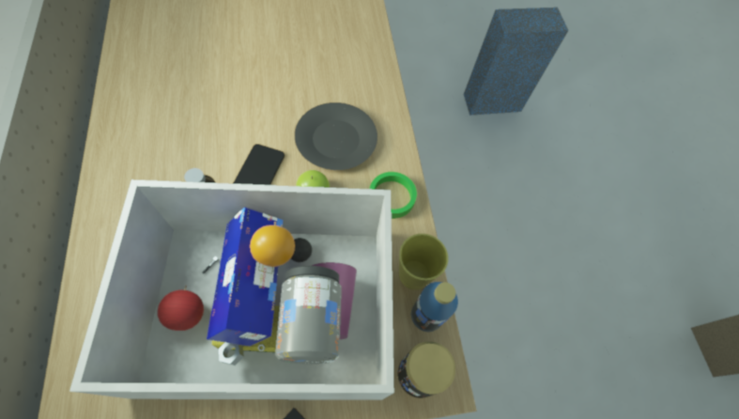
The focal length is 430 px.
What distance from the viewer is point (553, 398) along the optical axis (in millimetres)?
1486

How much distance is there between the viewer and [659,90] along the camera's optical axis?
2.183 metres

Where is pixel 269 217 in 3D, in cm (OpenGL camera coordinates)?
(-16.8, -1.3, -72.4)

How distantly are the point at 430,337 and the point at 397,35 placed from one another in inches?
73.09

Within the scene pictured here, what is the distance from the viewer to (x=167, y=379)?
2.297 ft

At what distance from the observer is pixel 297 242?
2.534 ft

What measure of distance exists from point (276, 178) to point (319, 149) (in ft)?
0.364

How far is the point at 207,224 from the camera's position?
79.0 cm

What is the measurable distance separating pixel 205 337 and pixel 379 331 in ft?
0.979

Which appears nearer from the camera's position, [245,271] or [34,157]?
[245,271]

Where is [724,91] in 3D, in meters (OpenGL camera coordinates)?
(1.846, 0.613, -2.211)

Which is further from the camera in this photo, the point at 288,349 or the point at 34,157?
the point at 34,157

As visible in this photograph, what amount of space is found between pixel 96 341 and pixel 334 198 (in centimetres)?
37.9

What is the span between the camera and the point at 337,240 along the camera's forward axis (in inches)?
32.53

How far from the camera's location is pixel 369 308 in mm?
772

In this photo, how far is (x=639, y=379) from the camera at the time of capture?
60.41 inches

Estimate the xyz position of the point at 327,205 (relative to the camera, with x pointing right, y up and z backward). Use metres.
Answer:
(-0.070, 0.007, -0.719)

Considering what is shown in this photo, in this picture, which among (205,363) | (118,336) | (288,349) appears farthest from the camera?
(205,363)

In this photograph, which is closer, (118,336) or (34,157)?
(118,336)

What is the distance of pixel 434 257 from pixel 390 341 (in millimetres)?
225

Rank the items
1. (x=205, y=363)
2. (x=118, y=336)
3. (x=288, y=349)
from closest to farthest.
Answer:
(x=288, y=349), (x=118, y=336), (x=205, y=363)

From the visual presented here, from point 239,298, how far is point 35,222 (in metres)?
0.407

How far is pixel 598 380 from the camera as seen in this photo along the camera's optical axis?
152.4cm
